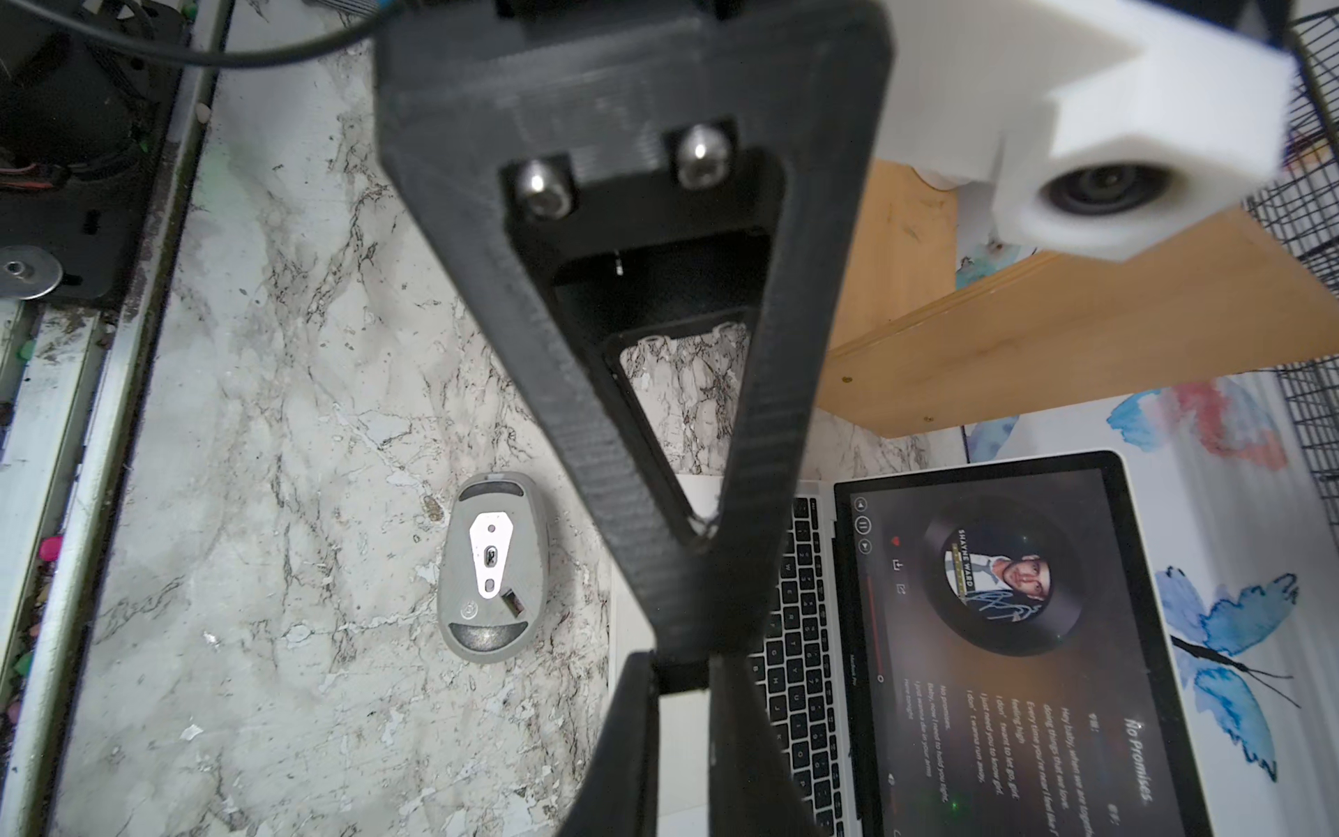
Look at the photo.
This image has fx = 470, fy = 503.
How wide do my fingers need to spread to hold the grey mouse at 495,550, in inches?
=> My estimate is 2.5 inches.
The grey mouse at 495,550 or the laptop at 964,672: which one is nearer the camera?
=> Closer: the grey mouse
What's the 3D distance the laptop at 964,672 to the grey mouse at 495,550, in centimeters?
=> About 33.6 centimeters.
